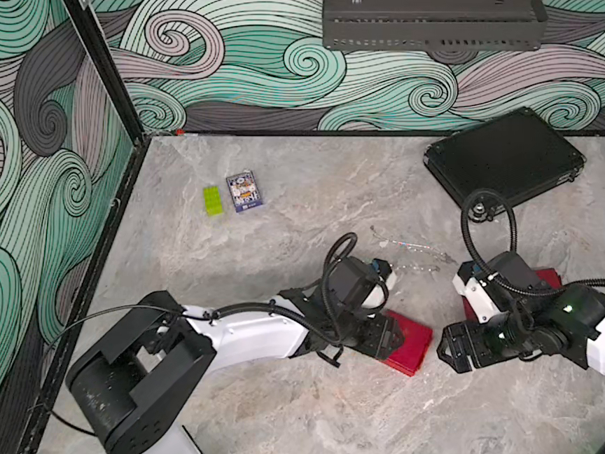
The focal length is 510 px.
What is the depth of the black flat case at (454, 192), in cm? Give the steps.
Physical size ≈ 18.7 cm
Opposite edges: (423, 164), (485, 221)
Size in pixels = √((485 − 423)² + (221 − 164)²) = 84 px
Depth = focal length × physical size / size in pixels = 510 × 18.7 / 84 = 113.5 cm
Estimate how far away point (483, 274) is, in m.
0.647
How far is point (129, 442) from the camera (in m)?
0.437
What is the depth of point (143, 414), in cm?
43.9
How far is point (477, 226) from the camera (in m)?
1.059
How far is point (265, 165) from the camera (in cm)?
118.3
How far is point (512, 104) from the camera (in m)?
1.224
